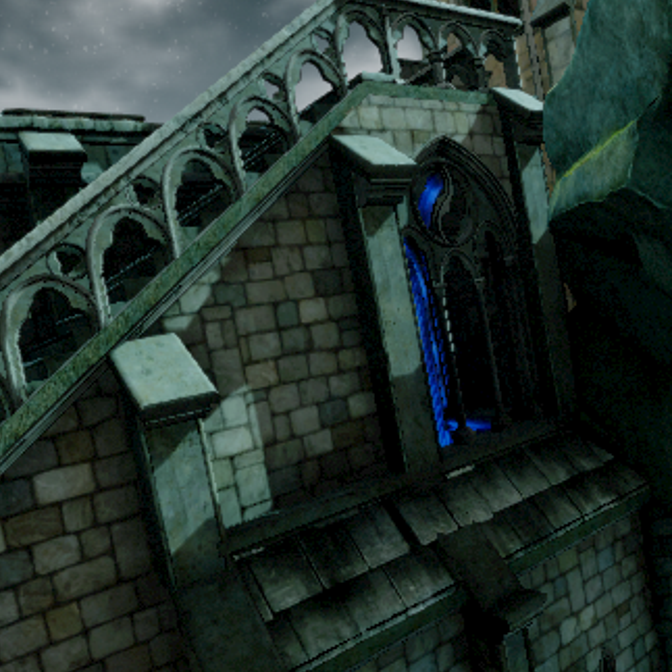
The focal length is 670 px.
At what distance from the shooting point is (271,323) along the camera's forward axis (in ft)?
27.2

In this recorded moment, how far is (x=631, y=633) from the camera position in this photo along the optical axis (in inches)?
386

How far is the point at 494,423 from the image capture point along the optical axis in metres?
10.1

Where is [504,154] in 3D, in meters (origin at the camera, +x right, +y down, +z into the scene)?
(2.74, -2.88, 10.44)

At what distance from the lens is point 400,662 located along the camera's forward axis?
7573mm

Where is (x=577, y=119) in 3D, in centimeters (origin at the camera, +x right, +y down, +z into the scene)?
(288, -255, 761)

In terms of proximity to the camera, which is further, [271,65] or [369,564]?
[271,65]

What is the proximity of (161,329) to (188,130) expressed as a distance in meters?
2.28

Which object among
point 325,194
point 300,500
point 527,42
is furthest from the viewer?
point 527,42

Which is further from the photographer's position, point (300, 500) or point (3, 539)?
point (300, 500)

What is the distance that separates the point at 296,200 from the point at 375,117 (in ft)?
5.62

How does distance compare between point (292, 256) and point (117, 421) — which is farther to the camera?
point (292, 256)

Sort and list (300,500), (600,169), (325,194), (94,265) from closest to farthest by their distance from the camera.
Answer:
(600,169) → (94,265) → (300,500) → (325,194)

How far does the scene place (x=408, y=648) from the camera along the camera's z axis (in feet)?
25.1

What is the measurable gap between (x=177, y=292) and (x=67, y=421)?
175 centimetres

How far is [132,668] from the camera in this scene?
7101 millimetres

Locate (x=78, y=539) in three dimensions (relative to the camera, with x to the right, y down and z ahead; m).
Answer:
(-2.51, 2.05, 6.99)

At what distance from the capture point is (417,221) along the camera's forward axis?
378 inches

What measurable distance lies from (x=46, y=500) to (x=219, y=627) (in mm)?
2098

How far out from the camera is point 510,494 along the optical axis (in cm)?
906

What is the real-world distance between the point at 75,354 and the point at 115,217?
1511 mm

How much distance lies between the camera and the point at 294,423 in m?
8.32

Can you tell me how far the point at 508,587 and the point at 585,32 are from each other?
21.2 feet
